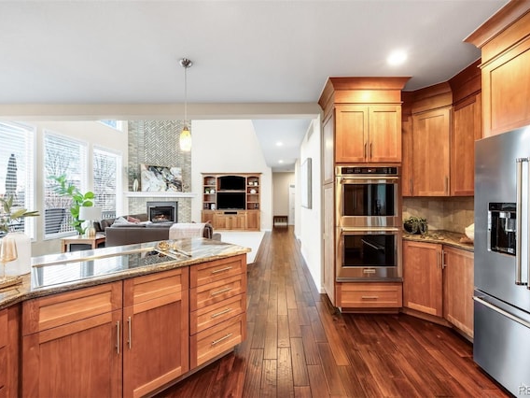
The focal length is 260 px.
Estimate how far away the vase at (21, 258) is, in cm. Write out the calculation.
Opposite edges: (19, 232), (17, 275)
Physical size ≈ 23.5 cm
Size in the image = √((19 − 17)² + (275 − 232)²) = 43 px
Distance from the camera = focal length × physical size ÷ size in the image = 260 × 23.5 ÷ 43 = 142.1 cm
